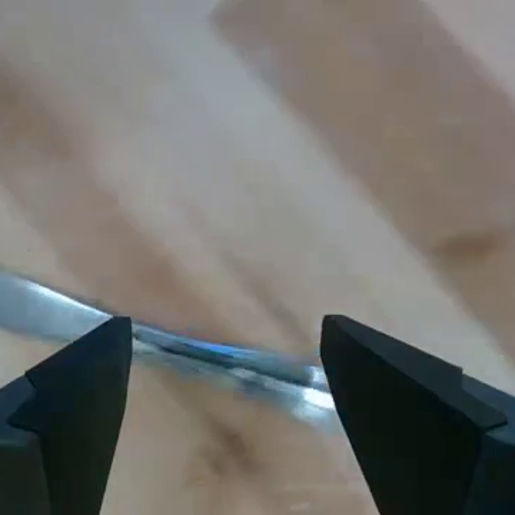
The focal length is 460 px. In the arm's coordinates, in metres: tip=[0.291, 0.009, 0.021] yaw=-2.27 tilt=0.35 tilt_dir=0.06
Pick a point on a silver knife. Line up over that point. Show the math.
Silver knife: pixel (2, 298)
Where the gripper would land: (251, 306)
Gap right in the picture ≈ -0.087 m
Gap up in the picture ≈ -0.001 m
Picture right, in the arm's axes = (cos(yaw), sin(yaw)) = (cos(-2.27), sin(-2.27)) = (-0.644, -0.765)
Picture up, in the arm's axes = (-sin(yaw), cos(yaw)) = (0.765, -0.644)
Move = gap right × picture right + gap up × picture up = -0.087 × (-0.644, -0.765) + (-0.001) × (0.765, -0.644) = (0.055, 0.067) m
Target = tip + move = (0.291, 0.009) + (0.055, 0.067) = (0.346, 0.076) m
Length of the move = √(0.055² + 0.067²) = 0.087 m
Lined up already (within 0.02 m)? 0.087 ≥ 0.02, so no
